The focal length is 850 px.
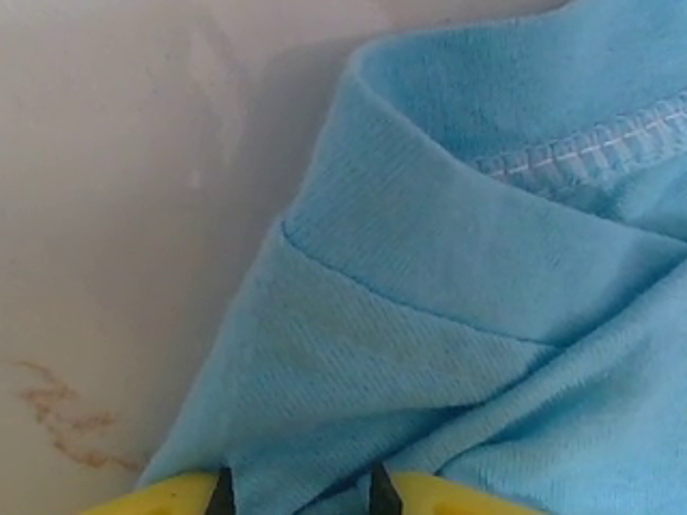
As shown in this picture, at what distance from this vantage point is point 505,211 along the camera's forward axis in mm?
89

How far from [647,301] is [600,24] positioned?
32mm

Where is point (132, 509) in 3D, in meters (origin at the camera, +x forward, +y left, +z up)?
(0.080, 0.020, -0.024)

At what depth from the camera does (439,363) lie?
0.09 meters

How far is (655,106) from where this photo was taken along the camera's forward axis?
3.77 inches

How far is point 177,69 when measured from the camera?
8.3 cm

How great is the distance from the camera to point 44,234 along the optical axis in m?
0.08

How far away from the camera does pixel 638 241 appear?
9.7 centimetres

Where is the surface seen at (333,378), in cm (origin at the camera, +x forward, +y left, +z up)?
(8.7, 0.1, -1.2)

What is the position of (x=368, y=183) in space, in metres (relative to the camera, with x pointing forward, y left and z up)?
(0.083, -0.002, 0.007)

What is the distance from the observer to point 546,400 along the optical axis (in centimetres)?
9.8

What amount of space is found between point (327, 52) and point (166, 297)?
0.101 feet

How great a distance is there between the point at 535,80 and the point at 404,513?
0.151ft

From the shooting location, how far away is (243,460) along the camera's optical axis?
89mm

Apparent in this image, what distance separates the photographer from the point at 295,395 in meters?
0.09

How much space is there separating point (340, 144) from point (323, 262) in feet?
0.04
